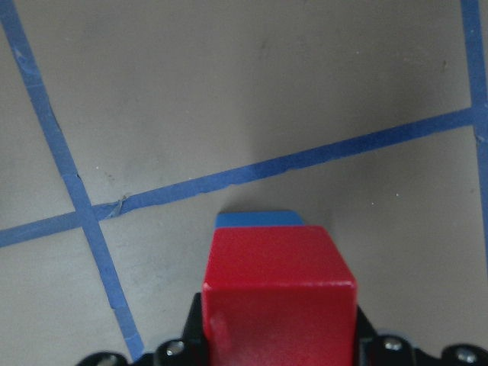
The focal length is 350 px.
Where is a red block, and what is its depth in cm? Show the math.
Location: (278, 300)
Edges: (203, 295), (355, 295)
Apparent size = 355 − 203 = 152 px
True size ≈ 5.0 cm
Depth = focal length × true size ÷ apparent size = 350 × 5.0 ÷ 152 = 11.5 cm
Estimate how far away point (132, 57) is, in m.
0.19
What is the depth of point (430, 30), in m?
0.20
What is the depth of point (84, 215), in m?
0.21
